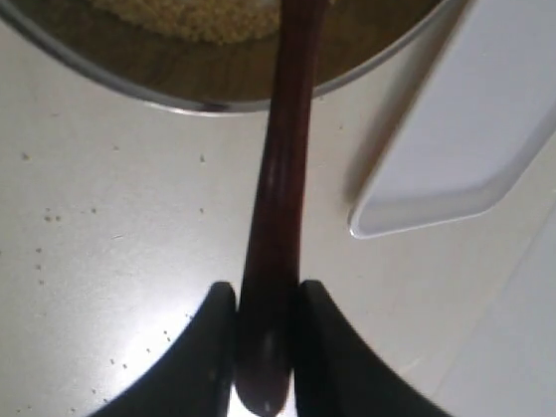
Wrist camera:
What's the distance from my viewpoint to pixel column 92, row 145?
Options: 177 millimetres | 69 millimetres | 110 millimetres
177 millimetres
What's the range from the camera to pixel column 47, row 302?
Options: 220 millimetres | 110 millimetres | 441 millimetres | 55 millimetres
220 millimetres
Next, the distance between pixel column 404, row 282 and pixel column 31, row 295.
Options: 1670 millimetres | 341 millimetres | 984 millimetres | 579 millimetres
341 millimetres
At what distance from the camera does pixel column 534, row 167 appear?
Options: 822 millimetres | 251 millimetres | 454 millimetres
454 millimetres
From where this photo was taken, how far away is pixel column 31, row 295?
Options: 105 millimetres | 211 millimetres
211 millimetres
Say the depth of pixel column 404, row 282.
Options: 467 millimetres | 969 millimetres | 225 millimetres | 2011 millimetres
467 millimetres
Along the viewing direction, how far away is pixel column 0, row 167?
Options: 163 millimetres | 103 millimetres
163 millimetres
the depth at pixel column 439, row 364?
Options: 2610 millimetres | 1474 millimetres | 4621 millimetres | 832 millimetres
832 millimetres
